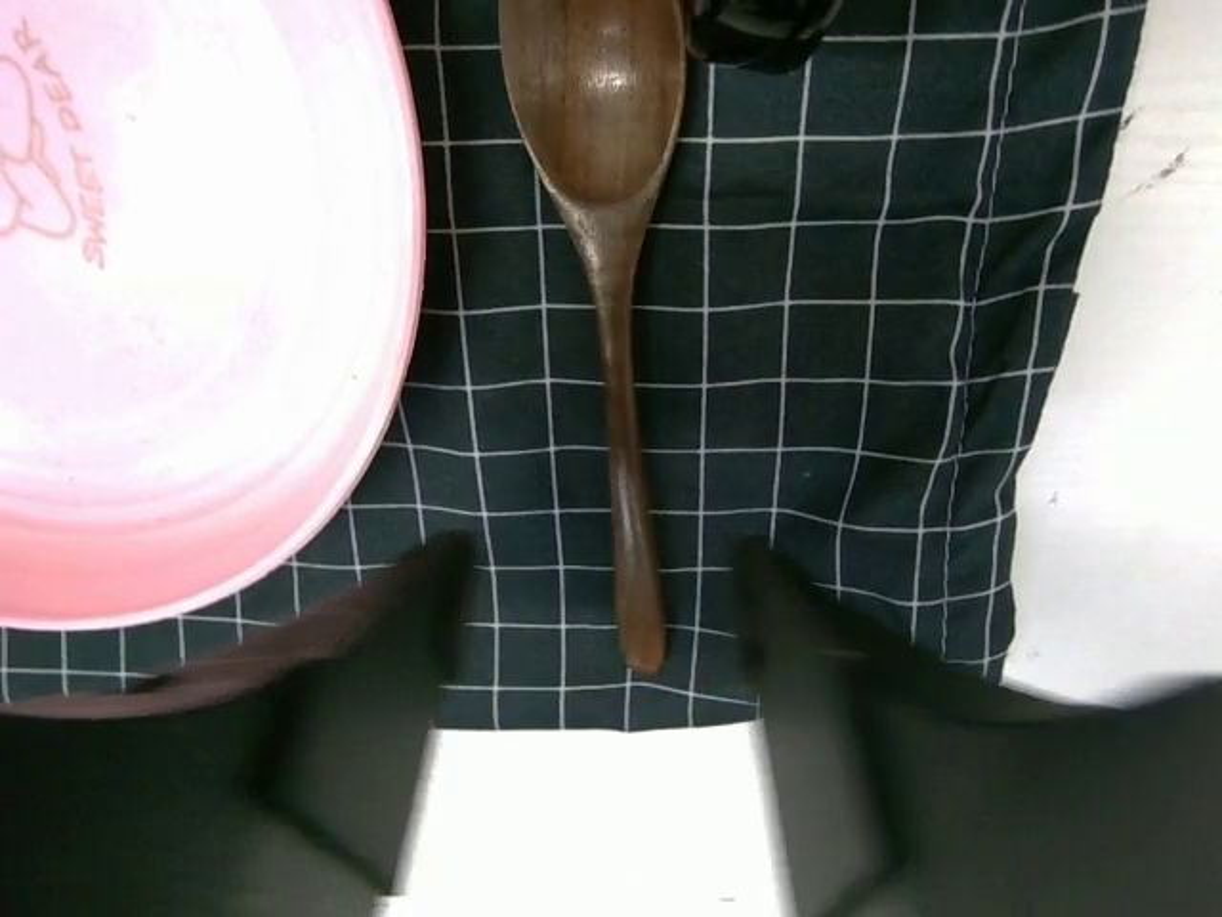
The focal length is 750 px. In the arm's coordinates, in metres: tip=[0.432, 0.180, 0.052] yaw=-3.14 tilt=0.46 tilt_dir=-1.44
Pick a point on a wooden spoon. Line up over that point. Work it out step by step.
Wooden spoon: pixel (596, 67)
Going straight down, the gripper lands at: (609, 497)
Offset right in the picture ~ -0.001 m
Offset up in the picture ~ 0.086 m
Picture right, in the arm's axes = (cos(yaw), sin(yaw)) = (cos(-3.14), sin(-3.14)) = (-1.000, -0.002)
Picture up, in the arm's axes = (-sin(yaw), cos(yaw)) = (0.002, -1.000)
Move = offset right * picture right + offset up * picture up = -0.001 * (-1.000, -0.002) + 0.086 * (0.002, -1.000) = (0.001, -0.086) m
Target = tip + move = (0.432, 0.180) + (0.001, -0.086) = (0.433, 0.094) m
Length of the move = sqrt(0.001**2 + (-0.086)**2) = 0.086 m
Lined up before moving (within 0.02 m)? 0.086 >= 0.02, so no
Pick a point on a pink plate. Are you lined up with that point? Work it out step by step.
Pink plate: pixel (214, 190)
Going straight down, the gripper lands at: (609, 497)
Offset right in the picture ~ -0.078 m
Offset up in the picture ~ 0.065 m
Picture right, in the arm's axes = (cos(yaw), sin(yaw)) = (cos(-3.14), sin(-3.14)) = (-1.000, -0.002)
Picture up, in the arm's axes = (-sin(yaw), cos(yaw)) = (0.002, -1.000)
Move = offset right * picture right + offset up * picture up = -0.078 * (-1.000, -0.002) + 0.065 * (0.002, -1.000) = (0.078, -0.065) m
Target = tip + move = (0.432, 0.180) + (0.078, -0.065) = (0.510, 0.115) m
Length of the move = sqrt(0.078**2 + (-0.065)**2) = 0.102 m
Lined up (within 0.02 m)? 0.102 >= 0.02, so no
